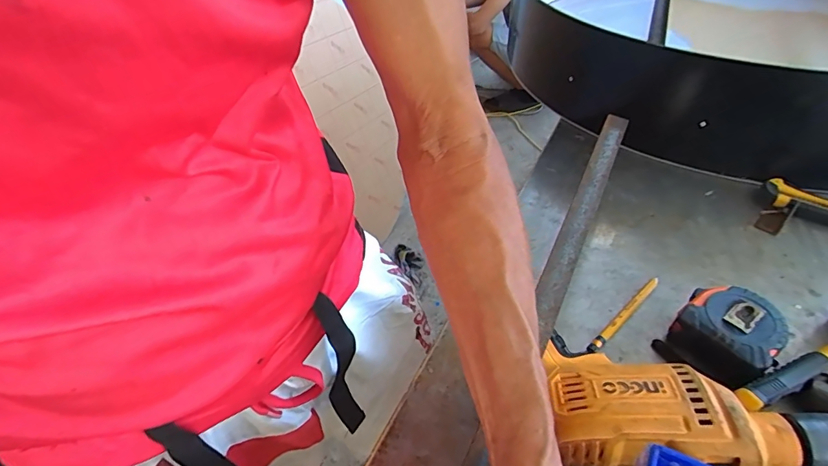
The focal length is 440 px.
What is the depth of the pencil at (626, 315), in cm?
46.3
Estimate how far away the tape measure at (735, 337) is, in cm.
41.8
